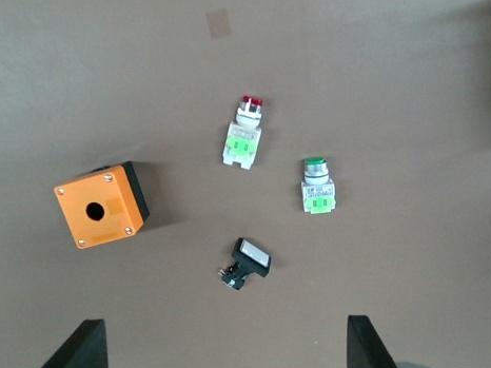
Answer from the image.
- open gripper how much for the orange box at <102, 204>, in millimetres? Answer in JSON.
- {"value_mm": 89}
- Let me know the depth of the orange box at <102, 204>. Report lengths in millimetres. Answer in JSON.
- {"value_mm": 453}
